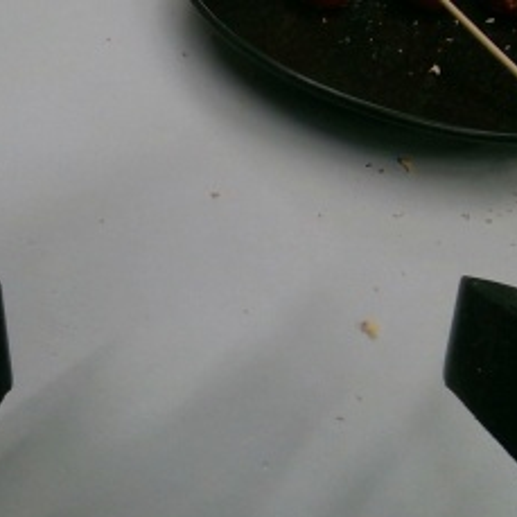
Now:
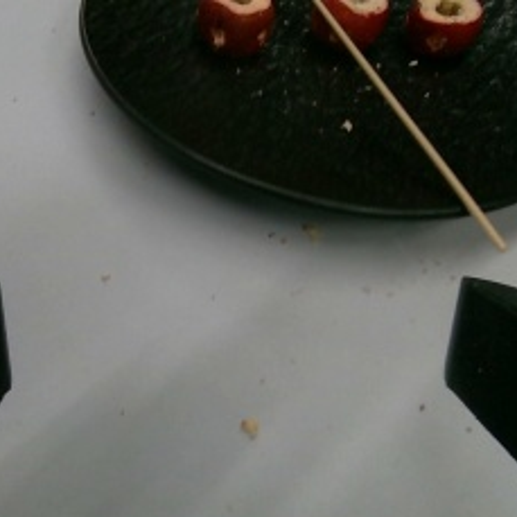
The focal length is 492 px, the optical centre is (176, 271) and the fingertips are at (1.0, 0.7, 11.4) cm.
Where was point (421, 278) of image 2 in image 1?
[516, 208]
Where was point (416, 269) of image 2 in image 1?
[511, 200]
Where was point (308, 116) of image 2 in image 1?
[395, 60]
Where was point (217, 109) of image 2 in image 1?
[311, 49]
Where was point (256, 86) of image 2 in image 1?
[343, 34]
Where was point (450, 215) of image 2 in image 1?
out of view
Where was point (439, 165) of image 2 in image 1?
out of view
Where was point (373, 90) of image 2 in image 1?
[456, 39]
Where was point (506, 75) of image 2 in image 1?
out of view
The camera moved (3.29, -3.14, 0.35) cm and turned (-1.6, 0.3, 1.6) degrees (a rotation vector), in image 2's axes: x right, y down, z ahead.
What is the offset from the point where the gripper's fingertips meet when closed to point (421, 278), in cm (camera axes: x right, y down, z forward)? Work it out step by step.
Same point in image 1: (516, 208)
Lens distortion: small
Without the rotation = (516, 208) rotated by (1.6, -0.3, -1.6) degrees = (512, 185)
Disparity in y = 185 - 278 = -93 px
Pixels from centre = 185 - 271 = -86 px
Depth = (focal length × move down - pixels from centre × move ahead) / disparity = (492 × (-3.14) - (-86) × 0.35) / (-93) = (-1544.88 - (-30.1)) / (-93) = -1514.78 / (-93) = 16.3 cm
Right of the camera = (x - centre x) × depth / focal length = (421 - 176) × 16.3 / 492 = 8.1 cm
Down from the camera = (y - centre y) × depth / focal length = (278 - 271) × 16.3 / 492 = 0.2 cm
From the fingertips = (right, down, depth) - fingertips = (8.1, 0.2, 16.3) - (1.0, 0.7, 11.4) = (7.1, -0.5, 4.9) cm
If I closed now, would that point be between the fingertips? no
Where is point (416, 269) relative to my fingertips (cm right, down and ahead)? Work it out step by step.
Same point in image 1: (511, 200)
Lens distortion: small
Without the rotation = (511, 200) rotated by (1.6, -0.3, -1.6) degrees = (506, 177)
Disparity in y = 177 - 269 = -92 px
Pixels from centre = 177 - 271 = -94 px
Depth = (focal length × move down - pixels from centre × move ahead) / disparity = (492 × (-3.14) - (-94) × 0.35) / (-92) = (-1544.88 - (-32.9)) / (-92) = -1511.98 / (-92) = 16.4 cm
Right of the camera = (x - centre x) × depth / focal length = (416 - 176) × 16.4 / 492 = 8.0 cm
Down from the camera = (y - centre y) × depth / focal length = (269 - 271) × 16.4 / 492 = -0.1 cm
From the fingertips = (right, down, depth) - fingertips = (8.0, -0.1, 16.4) - (1.0, 0.7, 11.4) = (7.0, -0.8, 5.0) cm
If I closed now, would that point be between the fingertips? no
